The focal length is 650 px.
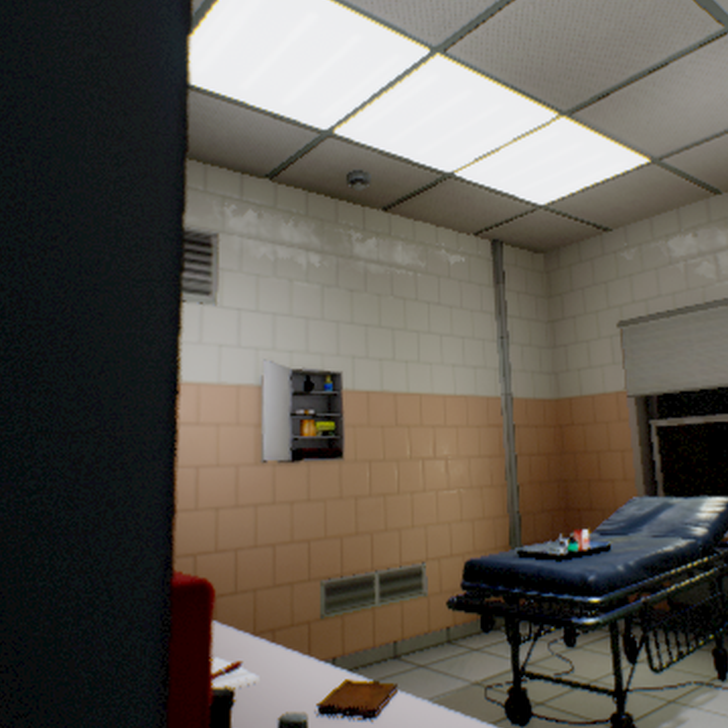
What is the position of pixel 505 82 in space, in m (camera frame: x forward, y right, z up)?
(3.33, 0.77, 1.51)

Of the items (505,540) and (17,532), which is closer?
(17,532)

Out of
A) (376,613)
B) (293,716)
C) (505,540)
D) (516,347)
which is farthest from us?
(516,347)

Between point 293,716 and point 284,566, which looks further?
point 284,566

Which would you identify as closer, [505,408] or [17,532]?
[17,532]

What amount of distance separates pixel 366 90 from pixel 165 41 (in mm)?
3203

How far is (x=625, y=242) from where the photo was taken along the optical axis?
18.0 feet

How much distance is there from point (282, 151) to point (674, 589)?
3.36 meters

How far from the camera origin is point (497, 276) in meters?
5.74

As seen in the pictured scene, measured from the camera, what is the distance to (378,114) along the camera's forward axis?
3670mm

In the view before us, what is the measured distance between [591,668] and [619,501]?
170cm

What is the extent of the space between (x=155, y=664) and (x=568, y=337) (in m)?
5.91

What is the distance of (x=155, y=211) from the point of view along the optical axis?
0.46 meters

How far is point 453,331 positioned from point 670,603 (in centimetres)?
270

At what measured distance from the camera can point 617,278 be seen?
218 inches

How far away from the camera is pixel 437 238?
214 inches

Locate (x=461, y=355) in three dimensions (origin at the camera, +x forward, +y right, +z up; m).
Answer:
(5.41, 0.84, 0.08)

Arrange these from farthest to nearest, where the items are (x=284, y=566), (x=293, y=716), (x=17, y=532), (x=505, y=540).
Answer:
(x=505, y=540)
(x=284, y=566)
(x=293, y=716)
(x=17, y=532)

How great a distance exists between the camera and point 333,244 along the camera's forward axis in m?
4.80

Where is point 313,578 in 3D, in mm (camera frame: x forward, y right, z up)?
(4352, -304, -1387)

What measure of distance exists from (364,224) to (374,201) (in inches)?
7.5

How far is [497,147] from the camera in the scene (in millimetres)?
4042

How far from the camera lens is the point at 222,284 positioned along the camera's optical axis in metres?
4.26
